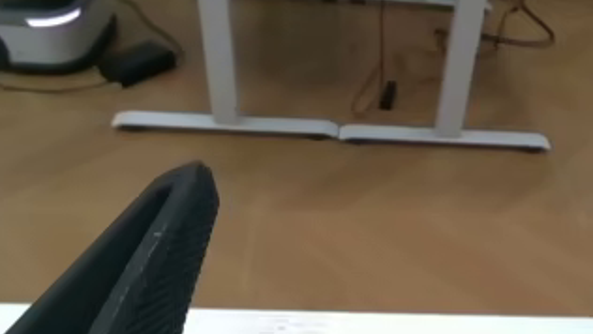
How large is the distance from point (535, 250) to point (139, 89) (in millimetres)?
1212

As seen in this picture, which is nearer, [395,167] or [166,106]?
[395,167]

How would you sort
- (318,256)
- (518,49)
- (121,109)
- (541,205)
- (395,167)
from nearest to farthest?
(318,256), (541,205), (395,167), (121,109), (518,49)

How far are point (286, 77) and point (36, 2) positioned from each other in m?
0.71

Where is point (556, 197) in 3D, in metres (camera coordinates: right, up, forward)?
(0.666, -0.077, 1.477)

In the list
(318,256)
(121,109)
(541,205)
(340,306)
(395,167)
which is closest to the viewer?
(340,306)

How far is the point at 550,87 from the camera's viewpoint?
1.92 meters

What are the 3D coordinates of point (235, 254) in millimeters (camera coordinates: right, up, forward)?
(-125, -189, 1343)

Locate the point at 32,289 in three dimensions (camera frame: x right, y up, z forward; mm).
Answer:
(-507, -244, 1282)

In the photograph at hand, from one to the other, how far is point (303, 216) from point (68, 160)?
61.1 centimetres

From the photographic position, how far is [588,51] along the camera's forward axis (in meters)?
2.13

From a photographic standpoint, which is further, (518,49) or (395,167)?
(518,49)

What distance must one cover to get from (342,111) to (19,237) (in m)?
0.88

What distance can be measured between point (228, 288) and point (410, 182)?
53.7 cm

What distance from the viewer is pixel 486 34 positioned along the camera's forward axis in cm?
222.4

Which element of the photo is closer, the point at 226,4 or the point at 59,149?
the point at 226,4

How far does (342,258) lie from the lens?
4.338 feet

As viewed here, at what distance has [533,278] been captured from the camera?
1.26m

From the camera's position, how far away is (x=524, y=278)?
126.2 centimetres

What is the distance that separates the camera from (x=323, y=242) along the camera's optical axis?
1.36 metres

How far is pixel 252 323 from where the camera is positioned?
322mm

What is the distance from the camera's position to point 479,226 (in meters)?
1.40

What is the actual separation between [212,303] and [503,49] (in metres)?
1.45
